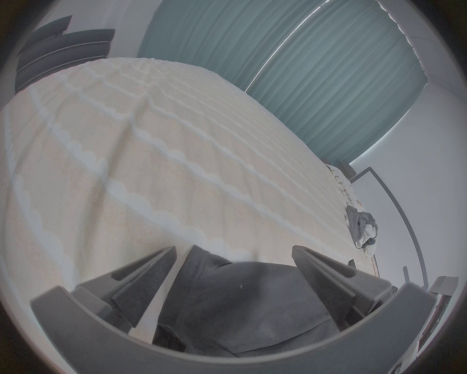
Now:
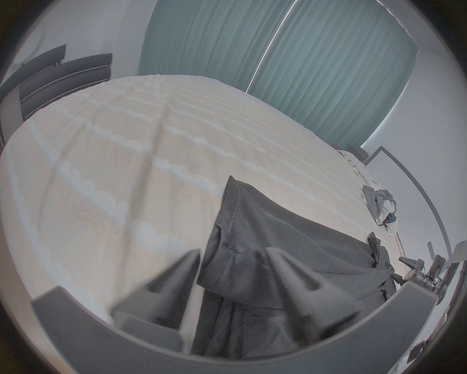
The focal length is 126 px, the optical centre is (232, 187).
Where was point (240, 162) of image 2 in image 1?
[223, 188]
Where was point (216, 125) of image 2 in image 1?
[202, 132]
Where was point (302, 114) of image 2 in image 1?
[297, 123]
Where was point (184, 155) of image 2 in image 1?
[150, 178]
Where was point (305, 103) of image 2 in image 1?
[303, 112]
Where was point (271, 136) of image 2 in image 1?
[264, 149]
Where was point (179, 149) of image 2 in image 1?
[146, 168]
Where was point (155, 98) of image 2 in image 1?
[137, 88]
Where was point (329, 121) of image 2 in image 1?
[323, 134]
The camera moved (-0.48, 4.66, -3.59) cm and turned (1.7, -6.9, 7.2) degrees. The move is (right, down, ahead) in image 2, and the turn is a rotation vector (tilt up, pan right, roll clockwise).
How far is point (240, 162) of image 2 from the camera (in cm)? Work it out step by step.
Match in image 1: (223, 188)
Lens distortion: small
Without the rotation = (223, 188) rotated by (-1.7, 6.9, -7.2) degrees = (239, 192)
Parallax in y = 192 - 162 = 30 px
Pixels from centre = 192 - 187 = 5 px
Depth = (focal length * move down - pixels from centre * move ahead) / parallax = (126 * 4.66 - 5 * (-3.59)) / 30 = (587.16 - (-17.95)) / 30 = 605.11 / 30 = 20.2 cm
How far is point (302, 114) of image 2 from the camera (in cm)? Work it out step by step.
Match in image 1: (297, 123)
Lens distortion: too large to triangulate
Depth: about 128.0 cm
